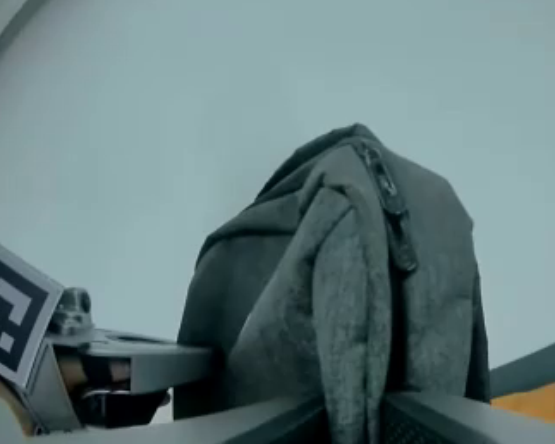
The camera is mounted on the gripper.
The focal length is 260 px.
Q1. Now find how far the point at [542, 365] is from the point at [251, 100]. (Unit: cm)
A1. 91 cm

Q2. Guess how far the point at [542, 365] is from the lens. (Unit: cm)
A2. 32 cm

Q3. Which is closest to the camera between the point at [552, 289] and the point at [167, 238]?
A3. the point at [552, 289]

